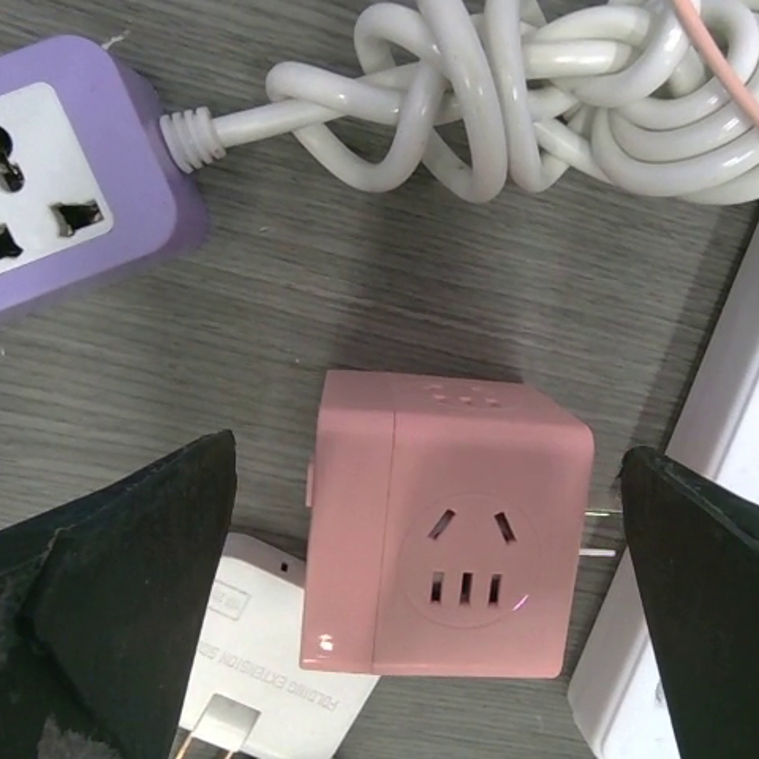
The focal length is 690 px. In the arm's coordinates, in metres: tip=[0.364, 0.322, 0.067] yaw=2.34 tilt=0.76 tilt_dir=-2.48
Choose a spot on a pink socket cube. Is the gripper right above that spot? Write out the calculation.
Pink socket cube: pixel (451, 467)
Spot straight below the gripper: (424, 459)
Offset right in the picture: about 0.005 m
Offset up in the picture: about -0.001 m
Picture right, in the arm's axes = (cos(yaw), sin(yaw)) = (cos(2.34), sin(2.34)) = (-0.696, 0.718)
Picture up, in the arm's axes = (-sin(yaw), cos(yaw)) = (-0.718, -0.696)
Move = offset right * picture right + offset up * picture up = 0.005 * (-0.696, 0.718) + (-0.001) * (-0.718, -0.696) = (-0.003, 0.004) m
Target = tip + move = (0.364, 0.322) + (-0.003, 0.004) = (0.361, 0.326) m
Length of the move = sqrt((-0.003)^2 + 0.004^2) = 0.005 m
Lined up (within 0.02 m)? 0.005 < 0.02, so yes
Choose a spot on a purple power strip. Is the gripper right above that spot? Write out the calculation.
Purple power strip: pixel (157, 222)
Spot straight below the gripper: (424, 459)
Offset right in the picture: about -0.059 m
Offset up in the picture: about 0.051 m
Picture right, in the arm's axes = (cos(yaw), sin(yaw)) = (cos(2.34), sin(2.34)) = (-0.696, 0.718)
Picture up, in the arm's axes = (-sin(yaw), cos(yaw)) = (-0.718, -0.696)
Move = offset right * picture right + offset up * picture up = -0.059 * (-0.696, 0.718) + 0.051 * (-0.718, -0.696) = (0.004, -0.078) m
Target = tip + move = (0.364, 0.322) + (0.004, -0.078) = (0.368, 0.244) m
Length of the move = sqrt(0.004^2 + (-0.078)^2) = 0.078 m
Lined up (within 0.02 m)? 0.078 >= 0.02, so no
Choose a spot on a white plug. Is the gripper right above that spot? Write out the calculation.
White plug: pixel (269, 710)
Spot straight below the gripper: (424, 459)
Offset right in the picture: about -0.040 m
Offset up in the picture: about -0.082 m
Picture right, in the arm's axes = (cos(yaw), sin(yaw)) = (cos(2.34), sin(2.34)) = (-0.696, 0.718)
Picture up, in the arm's axes = (-sin(yaw), cos(yaw)) = (-0.718, -0.696)
Move = offset right * picture right + offset up * picture up = -0.040 * (-0.696, 0.718) + (-0.082) * (-0.718, -0.696) = (0.087, 0.028) m
Target = tip + move = (0.364, 0.322) + (0.087, 0.028) = (0.451, 0.350) m
Length of the move = sqrt(0.087^2 + 0.028^2) = 0.091 m
Lined up (within 0.02 m)? 0.091 >= 0.02, so no
